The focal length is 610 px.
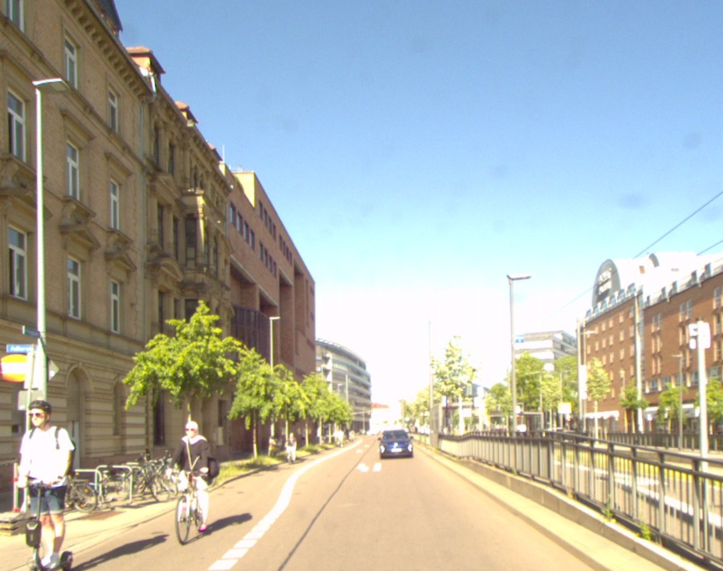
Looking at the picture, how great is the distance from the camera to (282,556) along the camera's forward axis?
302 inches

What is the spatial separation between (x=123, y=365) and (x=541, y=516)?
728 inches

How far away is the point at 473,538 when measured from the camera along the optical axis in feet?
27.3

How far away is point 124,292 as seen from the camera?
80.0ft

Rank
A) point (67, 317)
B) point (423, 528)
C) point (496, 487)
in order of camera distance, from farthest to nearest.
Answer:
point (67, 317)
point (496, 487)
point (423, 528)

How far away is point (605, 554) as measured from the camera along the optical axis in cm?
642

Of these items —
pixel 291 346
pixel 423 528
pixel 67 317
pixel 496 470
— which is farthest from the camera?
pixel 291 346

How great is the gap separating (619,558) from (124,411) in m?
21.1

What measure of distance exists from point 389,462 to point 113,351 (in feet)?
43.1

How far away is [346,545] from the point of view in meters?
8.26

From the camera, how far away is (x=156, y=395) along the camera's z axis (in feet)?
73.8

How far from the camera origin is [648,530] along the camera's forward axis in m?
6.16

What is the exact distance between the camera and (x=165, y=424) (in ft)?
89.8

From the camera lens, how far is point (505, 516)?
10128mm

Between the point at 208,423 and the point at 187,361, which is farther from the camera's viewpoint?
the point at 208,423

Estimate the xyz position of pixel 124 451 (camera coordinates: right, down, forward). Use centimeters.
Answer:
(-914, 642, 2295)

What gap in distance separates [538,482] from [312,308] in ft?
221

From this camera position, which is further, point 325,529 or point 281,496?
point 281,496

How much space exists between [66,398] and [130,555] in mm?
12300

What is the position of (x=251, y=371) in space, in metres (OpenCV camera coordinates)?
(-5.54, 4.43, 30.86)

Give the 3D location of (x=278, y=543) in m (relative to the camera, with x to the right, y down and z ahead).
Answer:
(-1.28, 3.93, 8.74)

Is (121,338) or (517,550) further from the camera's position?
(121,338)

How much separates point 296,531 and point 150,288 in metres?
19.1
